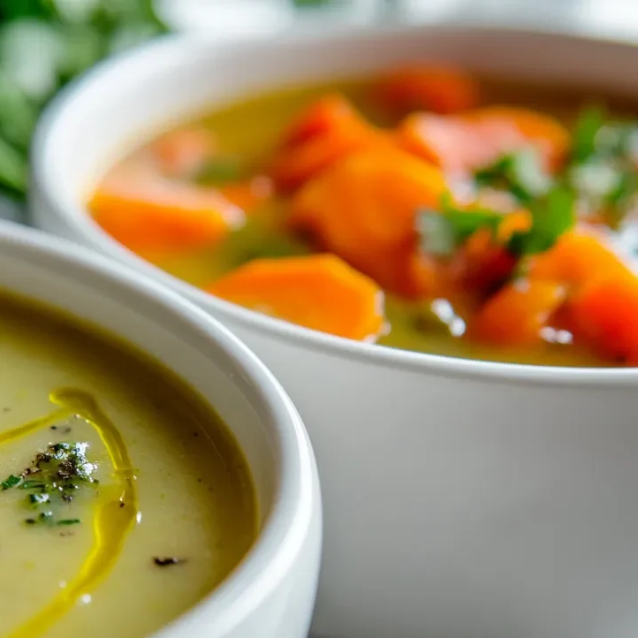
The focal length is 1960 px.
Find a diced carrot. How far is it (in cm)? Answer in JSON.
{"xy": [308, 293], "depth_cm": 27.2}
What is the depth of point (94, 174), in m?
0.328
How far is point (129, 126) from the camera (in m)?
0.339
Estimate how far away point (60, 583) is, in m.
0.201
